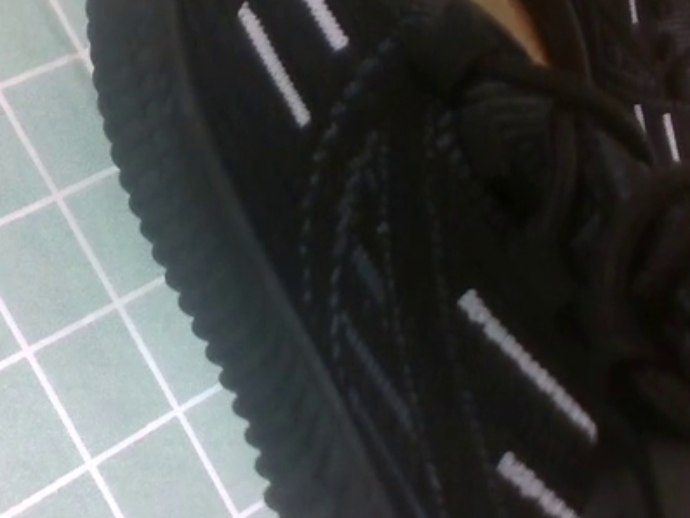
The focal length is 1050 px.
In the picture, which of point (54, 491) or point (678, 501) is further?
point (54, 491)

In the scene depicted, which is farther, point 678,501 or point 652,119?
point 652,119

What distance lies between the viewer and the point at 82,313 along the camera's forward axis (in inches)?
16.11

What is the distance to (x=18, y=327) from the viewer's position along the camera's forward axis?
397 millimetres

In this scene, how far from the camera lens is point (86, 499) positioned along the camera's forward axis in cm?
39.2

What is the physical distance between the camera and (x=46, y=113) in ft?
1.389

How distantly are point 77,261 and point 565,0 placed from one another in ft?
0.787

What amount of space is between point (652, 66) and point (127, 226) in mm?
242

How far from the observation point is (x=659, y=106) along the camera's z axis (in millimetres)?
483

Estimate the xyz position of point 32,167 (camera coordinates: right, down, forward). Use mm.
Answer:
(-124, -36, 415)

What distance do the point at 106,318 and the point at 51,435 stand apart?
51mm

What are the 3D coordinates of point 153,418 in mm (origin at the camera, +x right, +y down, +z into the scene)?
(-75, 63, 412)

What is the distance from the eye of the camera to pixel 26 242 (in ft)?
1.333

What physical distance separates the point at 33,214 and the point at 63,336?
0.050 m

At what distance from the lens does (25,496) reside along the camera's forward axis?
1.254 feet

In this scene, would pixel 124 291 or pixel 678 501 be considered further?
pixel 124 291

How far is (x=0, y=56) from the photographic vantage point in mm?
421
